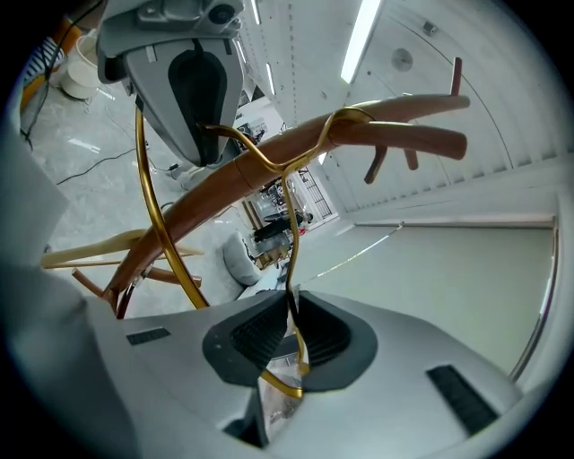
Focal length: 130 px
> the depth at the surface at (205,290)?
1.36 meters.
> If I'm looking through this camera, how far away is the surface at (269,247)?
3.62 meters.
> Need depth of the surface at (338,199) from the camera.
4.45 meters.
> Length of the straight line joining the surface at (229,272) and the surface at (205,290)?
0.59 meters.
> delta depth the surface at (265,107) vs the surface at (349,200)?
1.10 meters.
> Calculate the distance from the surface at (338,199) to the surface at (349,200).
0.61 meters.
